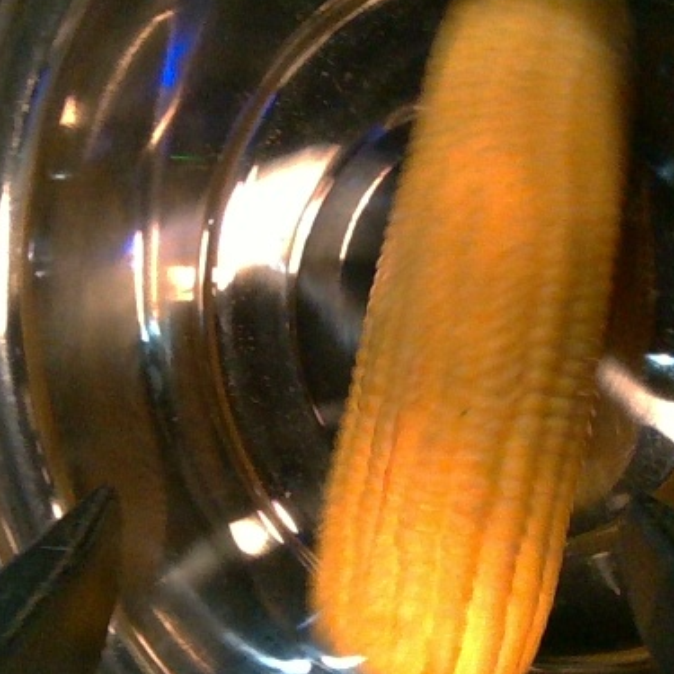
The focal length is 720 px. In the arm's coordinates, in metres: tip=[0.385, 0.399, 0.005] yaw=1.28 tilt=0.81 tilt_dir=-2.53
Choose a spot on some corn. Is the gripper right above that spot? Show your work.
Corn: at (491, 347)
Spot straight below the gripper: (505, 462)
Gap right in the picture ≈ -0.003 m
Gap up in the picture ≈ 0.022 m
Picture right, in the arm's axes = (cos(yaw), sin(yaw)) = (cos(1.28), sin(1.28)) = (0.287, 0.958)
Picture up, in the arm's axes = (-sin(yaw), cos(yaw)) = (-0.958, 0.287)
Move = gap right × picture right + gap up × picture up = -0.003 × (0.287, 0.958) + 0.022 × (-0.958, 0.287) = (-0.022, 0.003) m
Target = tip + move = (0.385, 0.399) + (-0.022, 0.003) = (0.363, 0.402) m
Distance to move = √((-0.022)² + 0.003²) = 0.022 m
Lined up (within 0.02 m)? 0.022 ≥ 0.02, so no
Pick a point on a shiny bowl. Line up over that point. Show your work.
Shiny bowl: at (97, 274)
Spot straight below the gripper: (505, 462)
Gap right in the picture ≈ -0.134 m
Gap up in the picture ≈ 0.038 m
Picture right, in the arm's axes = (cos(yaw), sin(yaw)) = (cos(1.28), sin(1.28)) = (0.287, 0.958)
Picture up, in the arm's axes = (-sin(yaw), cos(yaw)) = (-0.958, 0.287)
Move = gap right × picture right + gap up × picture up = -0.134 × (0.287, 0.958) + 0.038 × (-0.958, 0.287) = (-0.075, -0.117) m
Target = tip + move = (0.385, 0.399) + (-0.075, -0.117) = (0.310, 0.282) m
Distance to move = √((-0.075)² + (-0.117)²) = 0.139 m
Lined up to begin with (within 0.02 m)? 0.139 ≥ 0.02, so no
